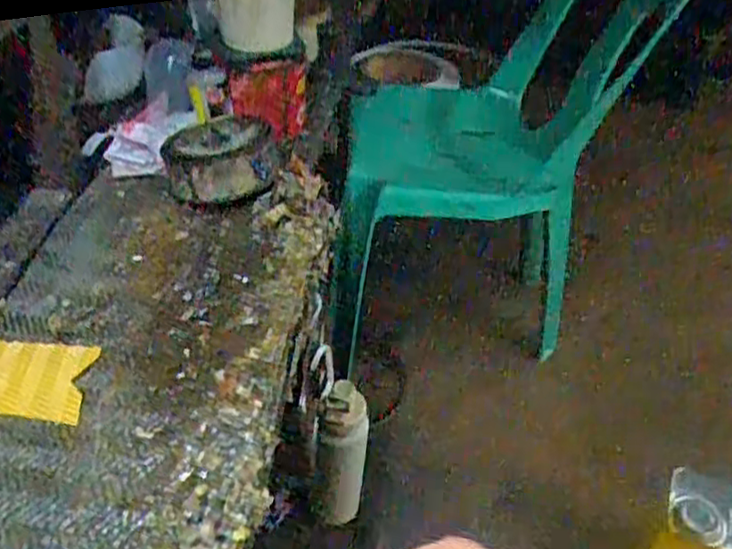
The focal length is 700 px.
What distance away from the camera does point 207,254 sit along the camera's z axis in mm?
580

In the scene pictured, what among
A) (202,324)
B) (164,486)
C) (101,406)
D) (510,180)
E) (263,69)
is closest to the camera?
(164,486)

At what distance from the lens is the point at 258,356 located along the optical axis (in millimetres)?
489

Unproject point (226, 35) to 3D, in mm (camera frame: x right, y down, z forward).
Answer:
(-157, -268, 781)

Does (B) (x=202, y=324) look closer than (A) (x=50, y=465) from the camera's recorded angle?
No

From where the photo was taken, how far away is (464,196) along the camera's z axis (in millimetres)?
1020

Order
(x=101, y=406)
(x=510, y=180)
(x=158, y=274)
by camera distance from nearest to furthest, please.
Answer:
(x=101, y=406)
(x=158, y=274)
(x=510, y=180)

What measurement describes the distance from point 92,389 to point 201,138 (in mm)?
272

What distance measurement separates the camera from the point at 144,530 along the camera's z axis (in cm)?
39.6

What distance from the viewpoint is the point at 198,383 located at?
1.548 ft

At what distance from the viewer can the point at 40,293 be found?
1.807 feet

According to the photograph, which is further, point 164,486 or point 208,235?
point 208,235

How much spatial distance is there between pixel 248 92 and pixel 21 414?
1.401ft

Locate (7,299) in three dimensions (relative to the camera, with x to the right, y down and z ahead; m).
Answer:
(-0.278, 0.020, 0.540)

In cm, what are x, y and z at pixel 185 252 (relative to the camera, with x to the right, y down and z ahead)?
(-15.3, -1.8, 58.8)

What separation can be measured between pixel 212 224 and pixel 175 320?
11.7cm

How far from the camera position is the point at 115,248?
0.60 m

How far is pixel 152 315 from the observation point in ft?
1.76

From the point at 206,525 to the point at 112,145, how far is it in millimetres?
468

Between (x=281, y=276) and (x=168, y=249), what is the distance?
0.371 feet

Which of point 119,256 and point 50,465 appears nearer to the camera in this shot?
point 50,465

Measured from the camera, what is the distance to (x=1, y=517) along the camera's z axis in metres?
0.40

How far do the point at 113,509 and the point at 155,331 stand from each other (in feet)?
0.49
